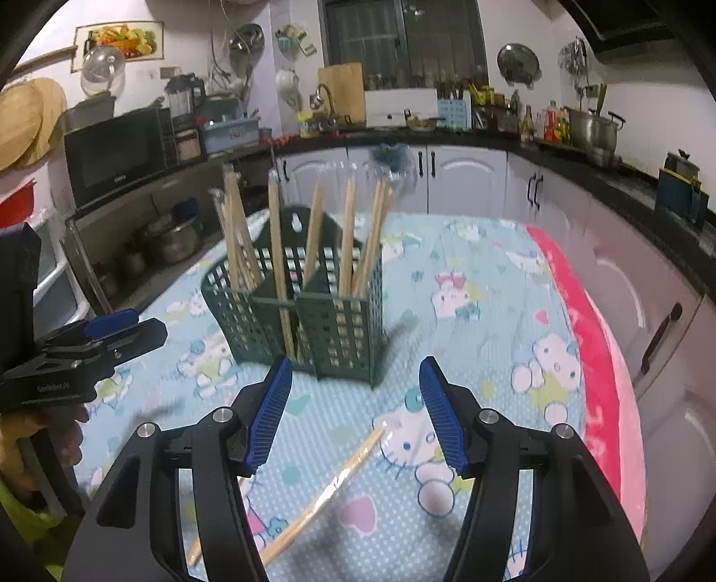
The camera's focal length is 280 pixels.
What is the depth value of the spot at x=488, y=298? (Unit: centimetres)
36 cm

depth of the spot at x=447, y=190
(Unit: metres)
1.27 m

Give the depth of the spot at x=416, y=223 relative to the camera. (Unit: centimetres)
59 cm

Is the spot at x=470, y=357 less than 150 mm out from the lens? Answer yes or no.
no

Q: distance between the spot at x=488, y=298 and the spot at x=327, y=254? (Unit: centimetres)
24 cm

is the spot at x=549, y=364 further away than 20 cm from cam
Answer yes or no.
yes

